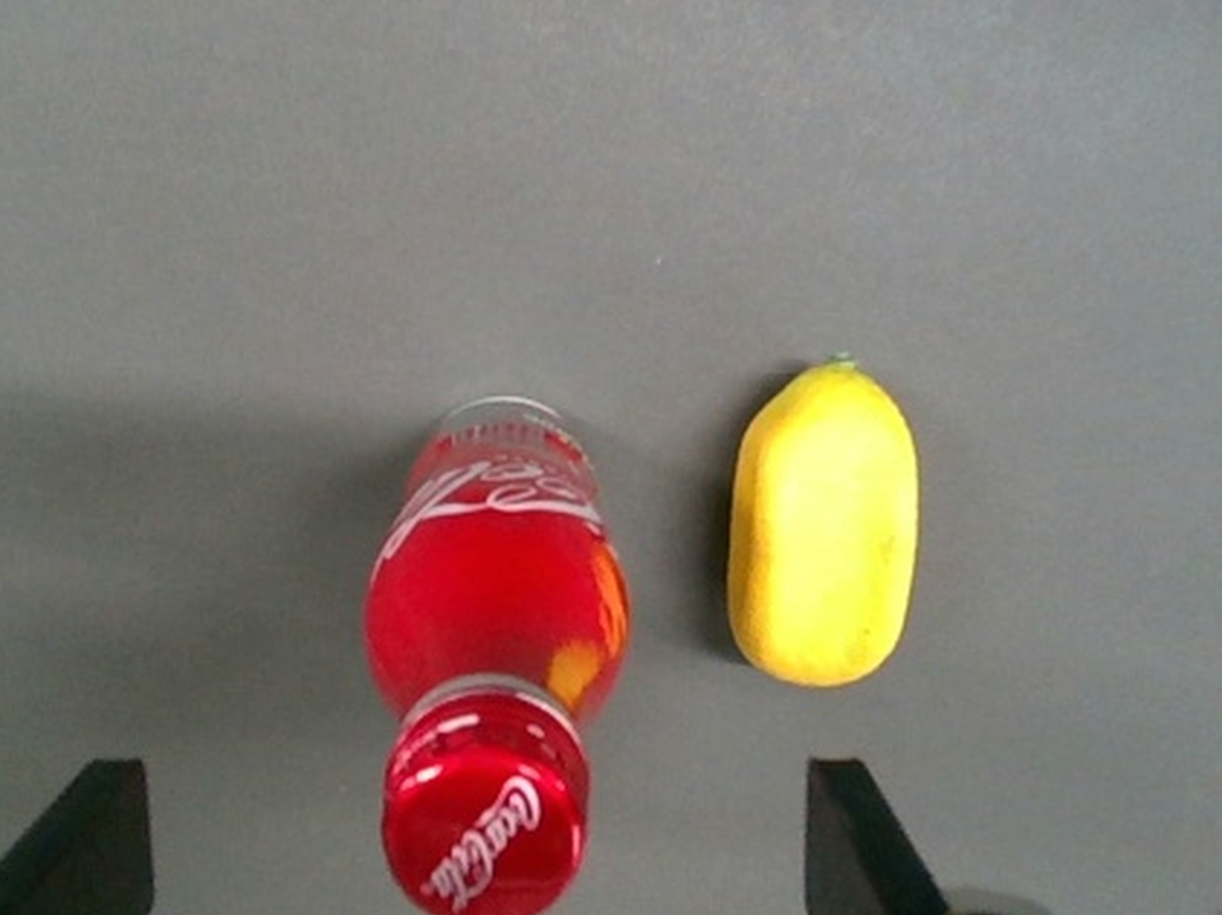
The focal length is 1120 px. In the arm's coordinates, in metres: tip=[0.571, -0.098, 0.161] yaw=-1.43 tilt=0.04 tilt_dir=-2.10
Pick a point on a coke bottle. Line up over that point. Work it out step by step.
Coke bottle: at (490, 629)
Where the gripper would land: (465, 780)
Error right in the picture ≈ 0.004 m
Error up in the picture ≈ 0.013 m
Picture right, in the arm's axes = (cos(yaw), sin(yaw)) = (cos(-1.43), sin(-1.43)) = (0.140, -0.990)
Picture up, in the arm's axes = (-sin(yaw), cos(yaw)) = (0.990, 0.140)
Move = error right × picture right + error up × picture up = 0.004 × (0.140, -0.990) + 0.013 × (0.990, 0.140) = (0.013, -0.002) m
Target = tip + move = (0.571, -0.098) + (0.013, -0.002) = (0.584, -0.100) m
Distance to move = √(0.013² + (-0.002)²) = 0.013 m
Already lined up (within 0.02 m)? 0.013 < 0.02, so yes
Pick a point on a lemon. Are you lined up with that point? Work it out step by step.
Lemon: at (823, 519)
Where the gripper would land: (465, 780)
Error right in the picture ≈ 0.084 m
Error up in the picture ≈ 0.002 m
Picture right, in the arm's axes = (cos(yaw), sin(yaw)) = (cos(-1.43), sin(-1.43)) = (0.140, -0.990)
Picture up, in the arm's axes = (-sin(yaw), cos(yaw)) = (0.990, 0.140)
Move = error right × picture right + error up × picture up = 0.084 × (0.140, -0.990) + 0.002 × (0.990, 0.140) = (0.014, -0.083) m
Target = tip + move = (0.571, -0.098) + (0.014, -0.083) = (0.585, -0.181) m
Distance to move = √(0.014² + (-0.083)²) = 0.084 m
Lined up (within 0.02 m)? 0.084 ≥ 0.02, so no
